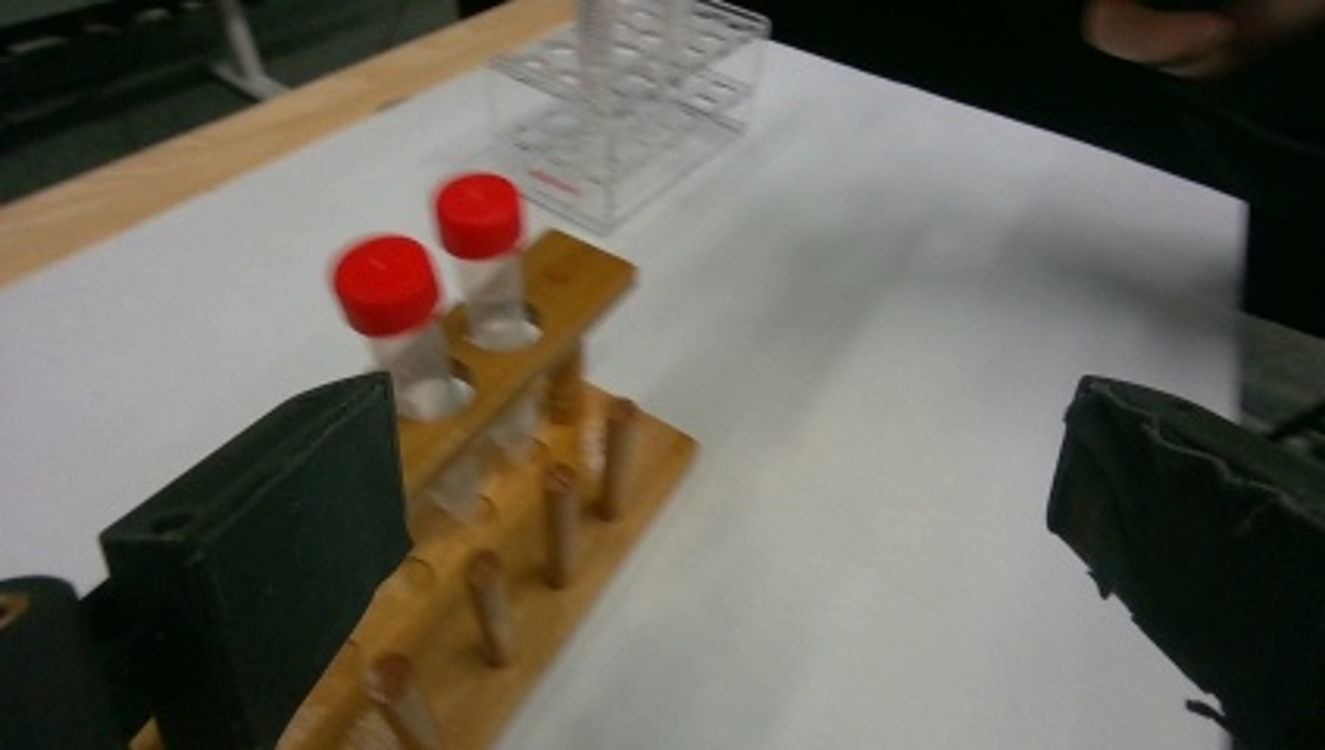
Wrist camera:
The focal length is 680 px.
From the red cap seen at 479,226, in which camera directions and by how much does the wooden tube rack seen at 417,626 lie? Left/right, up/down, forward/back please. In cm, please. left: 3.3, then down: 11.0, then forward: 5.2
Does the red cap seen at 479,226 measure more than 5 centimetres in width? no
